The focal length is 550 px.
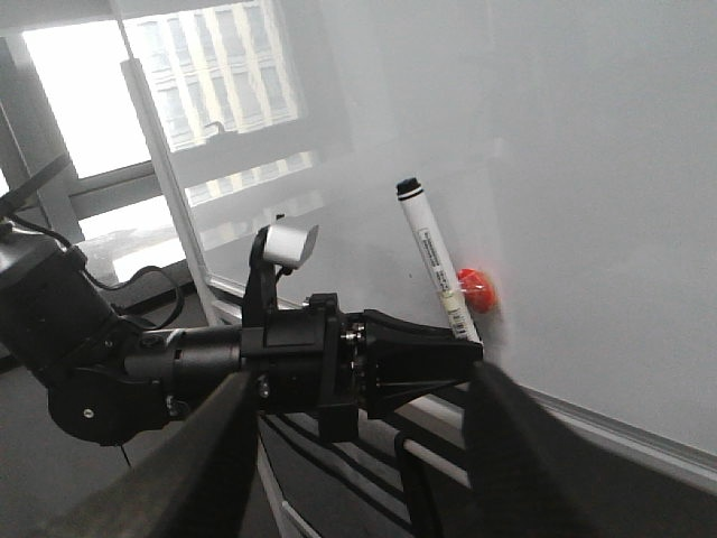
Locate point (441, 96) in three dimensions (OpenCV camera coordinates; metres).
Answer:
(0.043, -0.087, 0.300)

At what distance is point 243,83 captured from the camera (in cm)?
48.8

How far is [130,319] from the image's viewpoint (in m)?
0.335

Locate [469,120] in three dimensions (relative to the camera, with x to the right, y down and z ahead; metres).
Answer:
(0.056, -0.072, 0.290)

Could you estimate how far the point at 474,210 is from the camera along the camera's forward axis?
31.1 centimetres

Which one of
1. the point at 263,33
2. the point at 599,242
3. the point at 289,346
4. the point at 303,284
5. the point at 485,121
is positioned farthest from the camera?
the point at 303,284

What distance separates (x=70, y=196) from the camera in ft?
4.795

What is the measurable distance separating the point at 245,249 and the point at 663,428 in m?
0.467

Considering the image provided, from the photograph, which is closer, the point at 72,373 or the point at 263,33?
the point at 72,373

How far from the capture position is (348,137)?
1.262ft

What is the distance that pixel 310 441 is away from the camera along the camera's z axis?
25.34 inches

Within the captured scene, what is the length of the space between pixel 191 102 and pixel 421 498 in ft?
1.539

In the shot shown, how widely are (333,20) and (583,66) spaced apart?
0.588ft

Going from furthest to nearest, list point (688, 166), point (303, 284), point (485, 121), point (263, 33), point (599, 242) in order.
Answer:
point (303, 284), point (263, 33), point (485, 121), point (599, 242), point (688, 166)

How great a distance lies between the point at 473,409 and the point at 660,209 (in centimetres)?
16.3

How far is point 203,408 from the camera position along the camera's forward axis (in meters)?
0.093

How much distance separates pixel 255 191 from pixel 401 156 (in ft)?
0.793

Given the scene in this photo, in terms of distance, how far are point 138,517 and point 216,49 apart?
50.6cm

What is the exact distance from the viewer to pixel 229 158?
0.575m

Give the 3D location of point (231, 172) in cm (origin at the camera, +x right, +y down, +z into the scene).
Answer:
(-13.9, -9.0, 58.2)

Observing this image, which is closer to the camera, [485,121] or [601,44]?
[601,44]

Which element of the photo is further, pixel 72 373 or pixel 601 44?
pixel 72 373

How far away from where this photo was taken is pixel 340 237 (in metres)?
0.445
